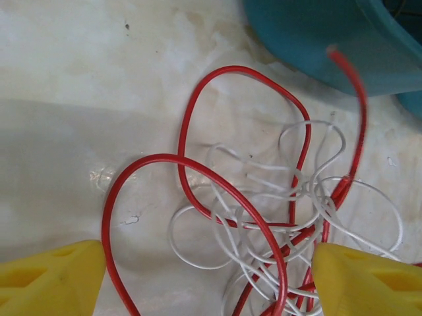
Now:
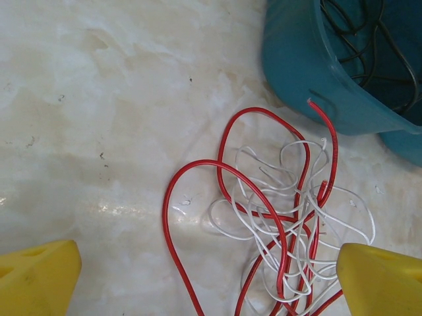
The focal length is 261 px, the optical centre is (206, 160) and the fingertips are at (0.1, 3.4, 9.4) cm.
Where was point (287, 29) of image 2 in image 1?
out of view
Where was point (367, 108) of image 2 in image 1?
[404, 60]
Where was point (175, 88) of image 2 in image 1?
[99, 42]
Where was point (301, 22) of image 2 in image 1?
out of view
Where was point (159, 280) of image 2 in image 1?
out of view
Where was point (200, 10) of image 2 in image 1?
out of view
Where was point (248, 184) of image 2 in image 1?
[228, 190]
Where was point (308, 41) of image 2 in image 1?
out of view
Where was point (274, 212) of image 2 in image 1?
[269, 232]
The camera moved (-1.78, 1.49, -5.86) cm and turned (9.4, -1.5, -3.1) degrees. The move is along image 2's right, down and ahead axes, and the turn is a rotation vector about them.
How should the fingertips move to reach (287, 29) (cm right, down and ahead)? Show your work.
Match in image 1: out of view, so can't triangulate
Estimated depth ≈ 17.5 cm
Right of the camera = (x - centre x) × depth / focal length = (287 - 206) × 17.5 / 261 = 5.4 cm
Down from the camera = (y - centre y) × depth / focal length = (29 - 160) × 17.5 / 261 = -8.8 cm
From the fingertips = (right, down, depth) - fingertips = (5.4, -8.8, 17.5) - (0.1, 3.4, 9.4) = (5.3, -12.2, 8.1) cm
Between the fingers? no
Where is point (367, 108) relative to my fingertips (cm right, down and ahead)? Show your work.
Match in image 1: (404, 60)
Lens distortion: small
With the camera's turn undone = (404, 60) rotated by (-9.4, 1.5, 3.1) degrees = (410, 116)
Parallax in x = 410 - 367 = 43 px
Pixels from centre = 410 - 206 = 204 px
Depth = (focal length × move right - pixels from centre × move ahead) / parallax = (261 × (-1.78) - 204 × (-5.86)) / 43 = (-464.58 - (-1195.44)) / 43 = 730.86 / 43 = 17.0 cm
Right of the camera ≈ 10.6 cm
Down from the camera ≈ -3.5 cm
From the fingertips = (right, down, depth) - fingertips = (10.6, -3.5, 17.0) - (0.1, 3.4, 9.4) = (10.5, -6.9, 7.6) cm
Between the fingers? no
